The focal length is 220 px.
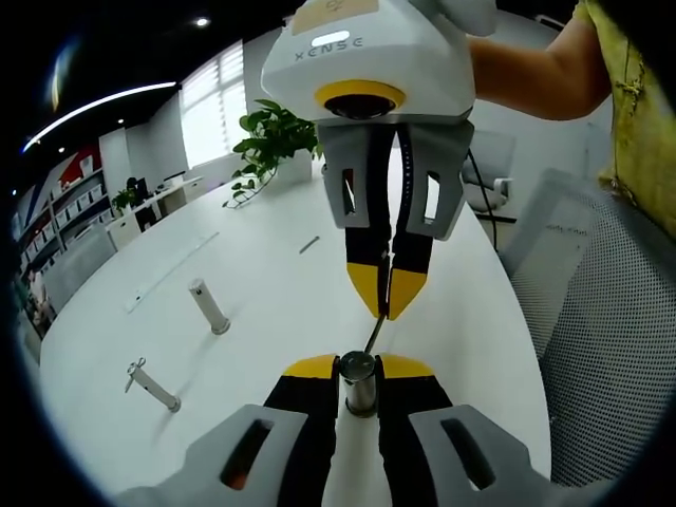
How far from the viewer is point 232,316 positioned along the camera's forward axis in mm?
230

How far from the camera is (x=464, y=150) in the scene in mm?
87

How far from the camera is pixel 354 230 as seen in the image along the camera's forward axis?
129 mm

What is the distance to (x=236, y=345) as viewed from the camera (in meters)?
0.192

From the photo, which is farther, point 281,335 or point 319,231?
point 319,231

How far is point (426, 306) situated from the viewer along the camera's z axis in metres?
0.221

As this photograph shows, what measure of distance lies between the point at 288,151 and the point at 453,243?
58.6 cm

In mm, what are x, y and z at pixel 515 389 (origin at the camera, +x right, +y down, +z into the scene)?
(134, 110, 123)

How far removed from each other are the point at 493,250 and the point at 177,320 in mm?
467

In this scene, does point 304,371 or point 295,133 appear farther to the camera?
point 295,133

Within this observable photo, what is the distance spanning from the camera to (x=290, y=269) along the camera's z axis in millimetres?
303

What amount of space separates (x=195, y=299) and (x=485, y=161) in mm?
1851

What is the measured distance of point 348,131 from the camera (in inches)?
4.01

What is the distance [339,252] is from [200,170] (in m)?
3.831

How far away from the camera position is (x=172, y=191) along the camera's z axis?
2.115m

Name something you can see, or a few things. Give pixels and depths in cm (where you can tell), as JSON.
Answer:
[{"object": "cotter pin", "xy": [375, 334]}, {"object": "upright metal pin", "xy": [359, 383], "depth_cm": 10.4}]

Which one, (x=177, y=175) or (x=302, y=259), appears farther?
(x=177, y=175)

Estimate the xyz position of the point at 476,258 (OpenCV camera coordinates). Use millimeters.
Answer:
(175, 2, 283)
